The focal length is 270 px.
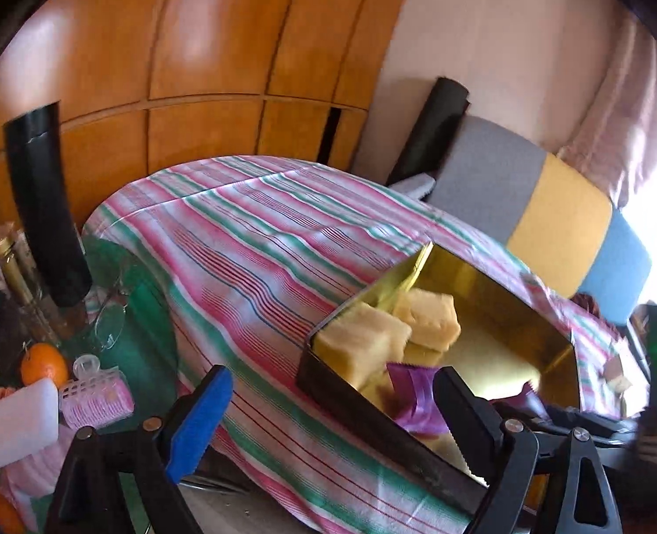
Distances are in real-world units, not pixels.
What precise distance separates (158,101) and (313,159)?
2.476 ft

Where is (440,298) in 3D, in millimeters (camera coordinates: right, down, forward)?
(126, 33, 283)

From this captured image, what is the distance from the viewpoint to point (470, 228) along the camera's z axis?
0.526 meters

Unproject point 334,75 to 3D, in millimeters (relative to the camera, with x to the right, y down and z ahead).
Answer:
(20, -776, 887)

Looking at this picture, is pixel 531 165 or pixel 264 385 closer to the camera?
pixel 264 385

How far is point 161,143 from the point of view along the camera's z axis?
0.509m

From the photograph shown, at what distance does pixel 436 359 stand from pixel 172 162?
0.698 metres

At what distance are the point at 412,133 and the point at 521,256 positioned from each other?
27.62 inches

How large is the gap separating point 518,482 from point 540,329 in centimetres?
35.9

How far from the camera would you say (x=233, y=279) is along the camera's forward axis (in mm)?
277

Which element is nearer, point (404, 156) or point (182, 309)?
point (182, 309)

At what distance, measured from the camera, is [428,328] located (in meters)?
0.254

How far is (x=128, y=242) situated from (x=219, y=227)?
133 millimetres

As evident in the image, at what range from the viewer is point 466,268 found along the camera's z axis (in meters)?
0.347

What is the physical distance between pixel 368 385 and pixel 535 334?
27.7 cm

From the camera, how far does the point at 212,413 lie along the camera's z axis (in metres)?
0.084

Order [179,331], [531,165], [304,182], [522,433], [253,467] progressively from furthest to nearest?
[531,165]
[304,182]
[179,331]
[253,467]
[522,433]

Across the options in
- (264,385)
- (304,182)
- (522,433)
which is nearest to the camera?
(522,433)

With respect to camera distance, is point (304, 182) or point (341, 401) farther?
point (304, 182)

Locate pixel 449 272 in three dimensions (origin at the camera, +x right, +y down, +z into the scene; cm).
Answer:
(17.5, 0.5, 36.4)

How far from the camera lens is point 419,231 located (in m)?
0.500

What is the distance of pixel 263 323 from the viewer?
245 millimetres

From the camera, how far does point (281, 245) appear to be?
351mm
